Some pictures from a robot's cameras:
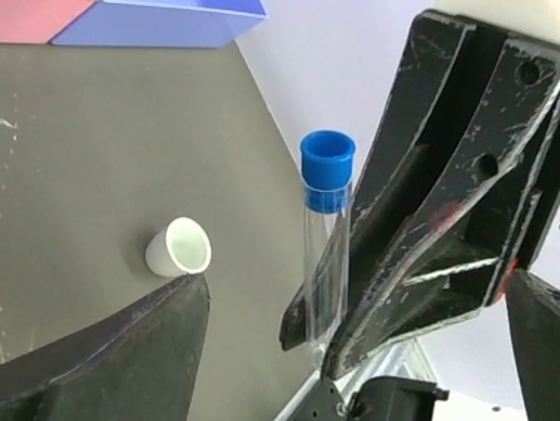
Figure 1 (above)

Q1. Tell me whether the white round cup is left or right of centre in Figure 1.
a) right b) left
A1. b) left

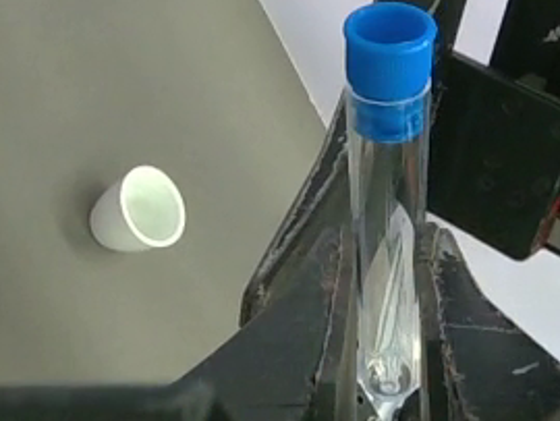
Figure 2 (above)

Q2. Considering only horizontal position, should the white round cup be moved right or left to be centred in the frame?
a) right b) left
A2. a) right

